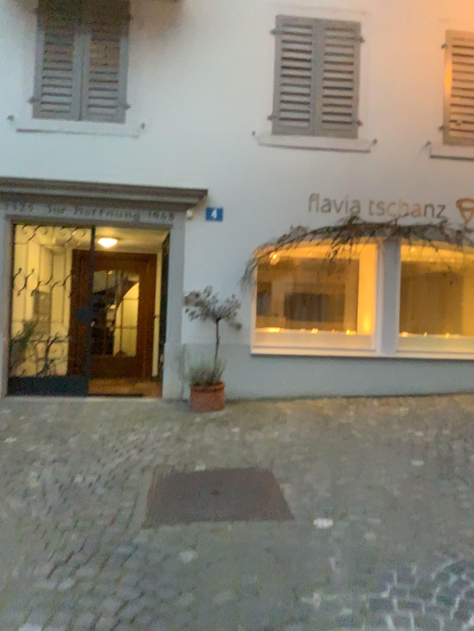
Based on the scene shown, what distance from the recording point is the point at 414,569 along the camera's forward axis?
8.00 feet

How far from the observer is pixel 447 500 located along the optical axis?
128 inches

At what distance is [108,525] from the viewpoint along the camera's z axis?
115 inches

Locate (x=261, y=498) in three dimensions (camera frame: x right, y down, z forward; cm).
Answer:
(16, 120, 330)

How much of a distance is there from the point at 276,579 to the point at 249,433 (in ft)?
7.76

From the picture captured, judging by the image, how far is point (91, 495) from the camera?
11.0 ft

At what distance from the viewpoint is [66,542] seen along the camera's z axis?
8.96 feet

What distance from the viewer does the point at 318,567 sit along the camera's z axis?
246 centimetres

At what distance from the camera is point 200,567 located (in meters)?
2.46

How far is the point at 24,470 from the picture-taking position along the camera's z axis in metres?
3.78

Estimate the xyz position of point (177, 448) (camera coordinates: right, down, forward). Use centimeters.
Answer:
(-48, 116, 432)

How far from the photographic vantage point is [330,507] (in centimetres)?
313

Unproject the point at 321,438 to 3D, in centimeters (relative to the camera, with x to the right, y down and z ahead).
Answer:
(74, 114, 455)

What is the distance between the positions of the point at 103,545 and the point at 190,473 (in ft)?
3.63
